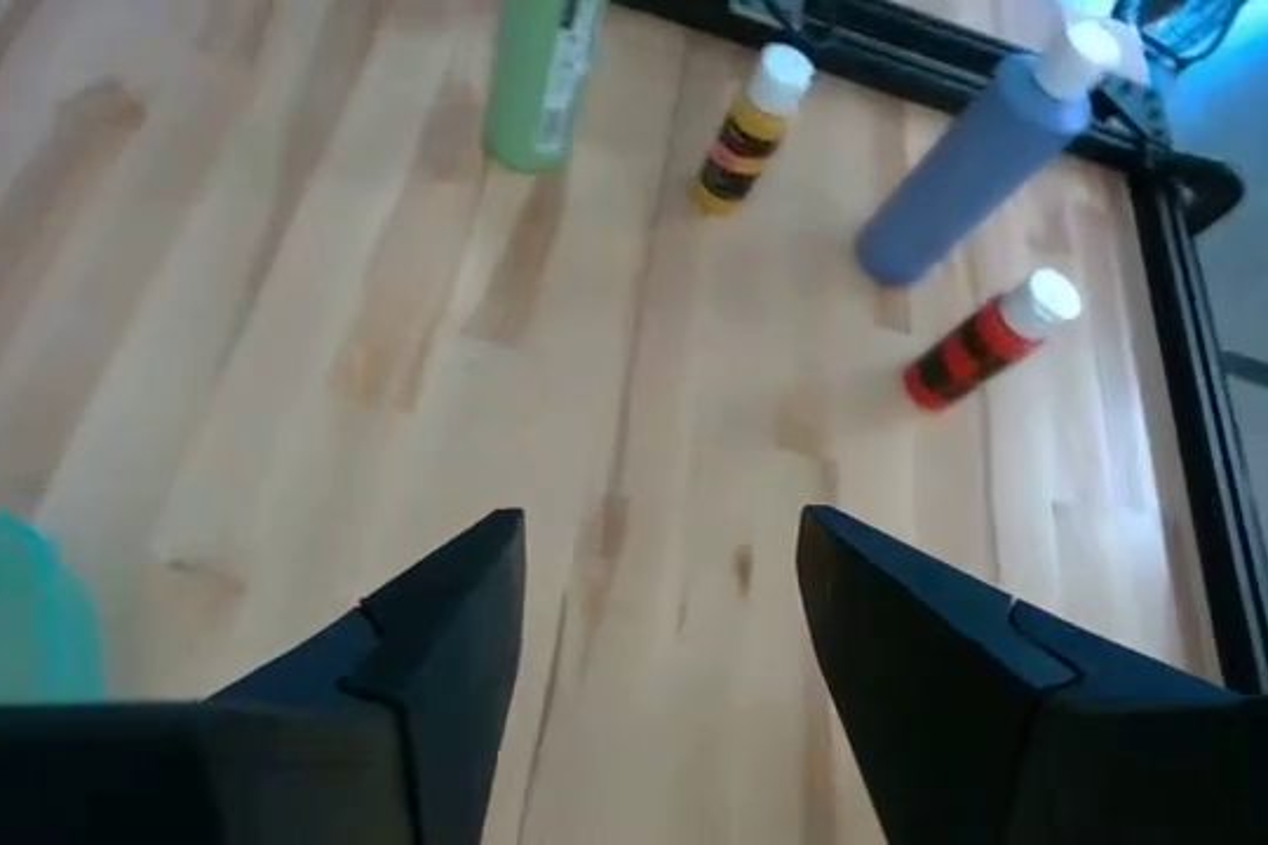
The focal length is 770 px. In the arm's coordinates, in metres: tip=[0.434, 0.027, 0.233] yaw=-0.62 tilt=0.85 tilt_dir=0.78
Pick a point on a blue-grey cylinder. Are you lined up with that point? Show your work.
Blue-grey cylinder: at (1015, 127)
Where the gripper would land if lowered vertically: (525, 715)
Offset right in the picture ≈ 0.206 m
Offset up in the picture ≈ 0.250 m
Picture right, in the arm's axes = (cos(yaw), sin(yaw)) = (cos(-0.62), sin(-0.62)) = (0.814, -0.581)
Picture up, in the arm's axes = (-sin(yaw), cos(yaw)) = (0.581, 0.814)
Move = offset right * picture right + offset up * picture up = 0.206 * (0.814, -0.581) + 0.250 * (0.581, 0.814) = (0.313, 0.084) m
Target = tip + move = (0.434, 0.027) + (0.313, 0.084) = (0.747, 0.111) m
Distance to move = sqrt(0.313^2 + 0.084^2) = 0.324 m
Lined up (within 0.02 m)? 0.324 >= 0.02, so no
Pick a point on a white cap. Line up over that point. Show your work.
White cap: at (785, 69)
Where the gripper would land if lowered vertically: (525, 715)
Offset right in the picture ≈ 0.104 m
Offset up in the picture ≈ 0.291 m
Picture right, in the arm's axes = (cos(yaw), sin(yaw)) = (cos(-0.62), sin(-0.62)) = (0.814, -0.581)
Picture up, in the arm's axes = (-sin(yaw), cos(yaw)) = (0.581, 0.814)
Move = offset right * picture right + offset up * picture up = 0.104 * (0.814, -0.581) + 0.291 * (0.581, 0.814) = (0.254, 0.176) m
Target = tip + move = (0.434, 0.027) + (0.254, 0.176) = (0.688, 0.203) m
Distance to move = sqrt(0.254^2 + 0.176^2) = 0.309 m
Lined up before the move (within 0.02 m)? 0.309 >= 0.02, so no
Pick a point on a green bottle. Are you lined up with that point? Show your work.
Green bottle: at (534, 142)
Where the gripper would land if lowered vertically: (525, 715)
Offset right in the picture ≈ -0.014 m
Offset up in the picture ≈ 0.290 m
Picture right, in the arm's axes = (cos(yaw), sin(yaw)) = (cos(-0.62), sin(-0.62)) = (0.814, -0.581)
Picture up, in the arm's axes = (-sin(yaw), cos(yaw)) = (0.581, 0.814)
Move = offset right * picture right + offset up * picture up = -0.014 * (0.814, -0.581) + 0.290 * (0.581, 0.814) = (0.157, 0.244) m
Target = tip + move = (0.434, 0.027) + (0.157, 0.244) = (0.591, 0.271) m
Distance to move = sqrt(0.157^2 + 0.244^2) = 0.290 m
Lined up (within 0.02 m)? 0.290 >= 0.02, so no
